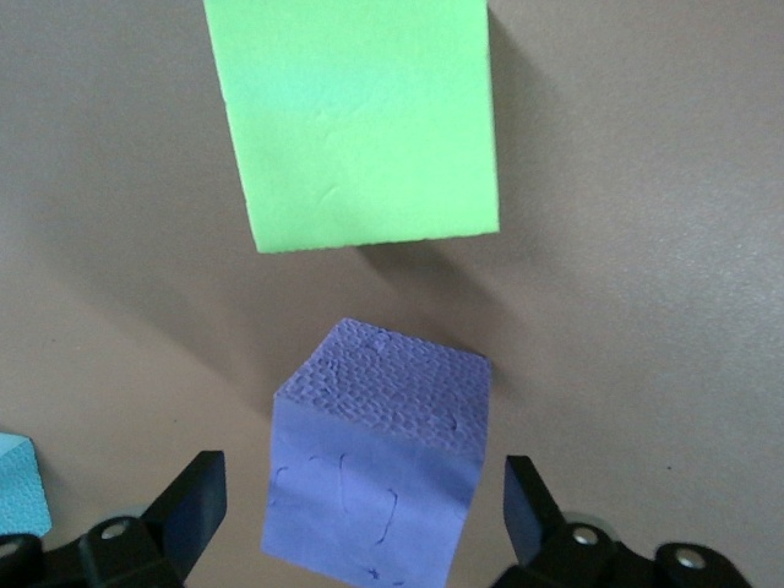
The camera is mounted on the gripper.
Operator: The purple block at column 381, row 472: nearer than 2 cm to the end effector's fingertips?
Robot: no
